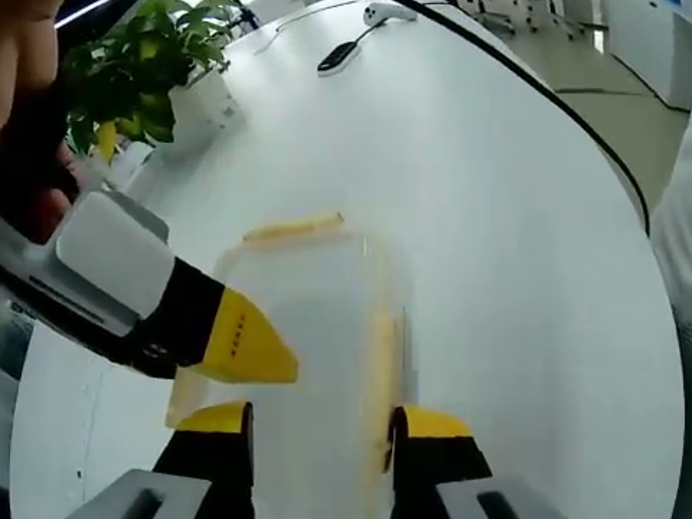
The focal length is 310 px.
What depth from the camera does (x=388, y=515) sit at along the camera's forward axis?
0.419 feet

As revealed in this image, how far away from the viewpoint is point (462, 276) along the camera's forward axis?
0.192m

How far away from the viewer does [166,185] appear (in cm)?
46.7

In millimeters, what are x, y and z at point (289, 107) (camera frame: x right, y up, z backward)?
(-85, 237, -427)

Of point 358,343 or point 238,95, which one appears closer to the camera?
point 358,343

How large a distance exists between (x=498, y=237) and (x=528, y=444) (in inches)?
5.39

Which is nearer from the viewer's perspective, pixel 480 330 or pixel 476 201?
pixel 480 330

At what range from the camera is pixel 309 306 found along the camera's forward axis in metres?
0.224

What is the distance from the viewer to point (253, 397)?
0.199 meters

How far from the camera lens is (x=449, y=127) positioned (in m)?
0.272

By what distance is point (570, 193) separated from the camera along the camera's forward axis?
0.187 m

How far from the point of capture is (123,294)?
2.22 inches

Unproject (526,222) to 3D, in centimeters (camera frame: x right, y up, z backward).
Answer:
(13.1, 2.7, -19.2)

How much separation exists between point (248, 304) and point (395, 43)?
543 mm

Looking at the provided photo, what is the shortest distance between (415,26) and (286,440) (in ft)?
2.245

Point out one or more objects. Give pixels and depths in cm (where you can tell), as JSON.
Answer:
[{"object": "white table", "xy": [518, 241], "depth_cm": 18.8}, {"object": "clear plastic food container", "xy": [316, 342]}, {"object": "black cable", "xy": [476, 38]}, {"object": "potted plant", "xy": [136, 69], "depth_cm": 30.2}]

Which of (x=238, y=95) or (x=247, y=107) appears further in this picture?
(x=238, y=95)

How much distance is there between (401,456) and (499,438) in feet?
0.319
